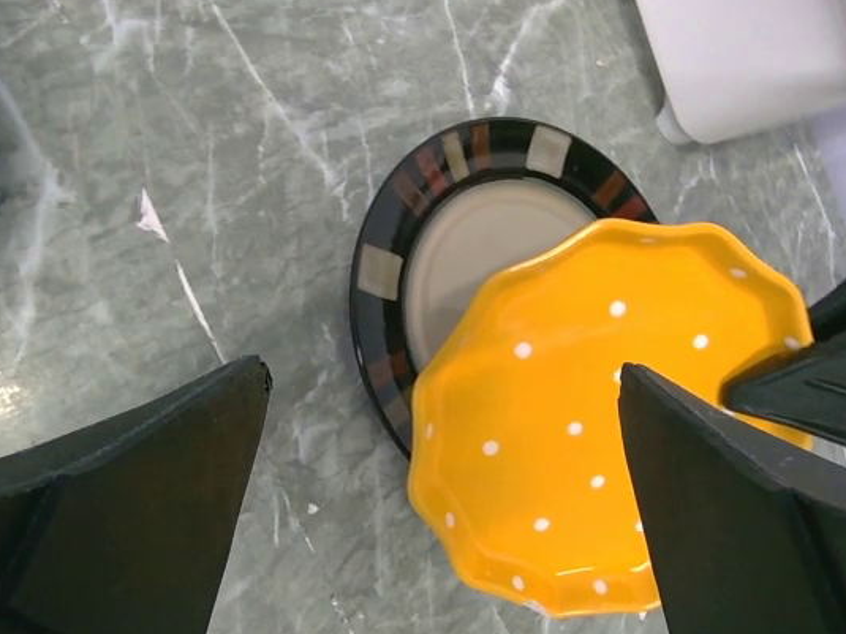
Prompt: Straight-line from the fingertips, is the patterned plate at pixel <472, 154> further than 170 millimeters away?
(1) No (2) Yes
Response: 2

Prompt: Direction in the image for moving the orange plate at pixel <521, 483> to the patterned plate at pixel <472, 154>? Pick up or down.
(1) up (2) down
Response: 1

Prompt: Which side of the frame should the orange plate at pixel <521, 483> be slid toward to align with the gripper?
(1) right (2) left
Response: 2

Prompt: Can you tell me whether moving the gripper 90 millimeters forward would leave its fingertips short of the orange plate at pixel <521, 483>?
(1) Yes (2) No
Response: 2

